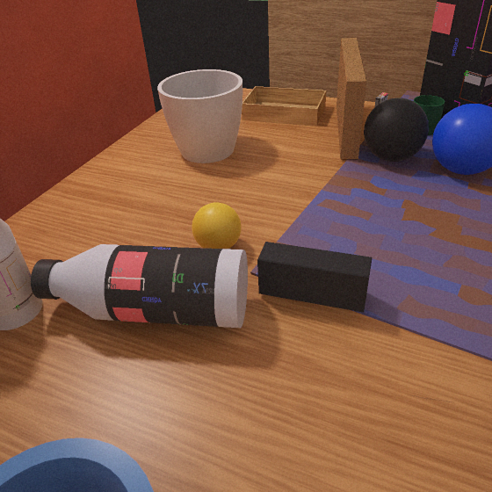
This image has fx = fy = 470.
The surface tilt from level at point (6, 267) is 90 degrees.
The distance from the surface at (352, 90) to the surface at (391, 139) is 6.3 centimeters.
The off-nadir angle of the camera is 52 degrees.
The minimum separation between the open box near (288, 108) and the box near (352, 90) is 1.5 centimeters.
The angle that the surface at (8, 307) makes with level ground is 90 degrees.
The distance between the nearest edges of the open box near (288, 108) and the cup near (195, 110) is 5.4 centimeters.
